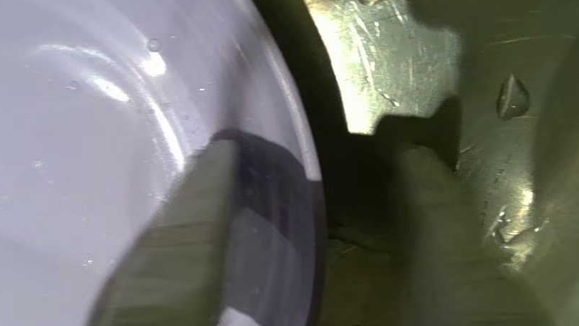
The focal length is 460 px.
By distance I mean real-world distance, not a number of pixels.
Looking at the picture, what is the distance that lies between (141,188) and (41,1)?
56 millimetres

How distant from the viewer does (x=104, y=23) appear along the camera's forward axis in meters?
0.12

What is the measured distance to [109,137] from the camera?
12.8 centimetres

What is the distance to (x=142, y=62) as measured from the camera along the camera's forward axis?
0.402ft

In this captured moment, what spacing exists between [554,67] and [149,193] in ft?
0.36

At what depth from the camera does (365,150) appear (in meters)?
0.13

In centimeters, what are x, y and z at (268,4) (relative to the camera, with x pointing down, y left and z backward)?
(-4.1, 0.6, -12.2)

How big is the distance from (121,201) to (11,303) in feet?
0.18

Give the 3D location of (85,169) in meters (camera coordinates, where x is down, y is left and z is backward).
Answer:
(0.002, 0.059, -0.130)

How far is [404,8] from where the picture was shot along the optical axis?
0.389 ft

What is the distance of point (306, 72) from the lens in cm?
12.5

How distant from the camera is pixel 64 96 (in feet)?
0.41

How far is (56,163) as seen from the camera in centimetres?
13.0

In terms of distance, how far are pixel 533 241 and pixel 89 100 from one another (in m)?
0.13

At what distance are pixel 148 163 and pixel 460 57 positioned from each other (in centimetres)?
8.7

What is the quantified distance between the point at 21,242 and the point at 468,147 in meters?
0.13

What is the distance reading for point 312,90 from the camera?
125 millimetres

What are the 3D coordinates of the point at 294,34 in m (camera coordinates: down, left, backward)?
(-0.034, -0.001, -0.123)
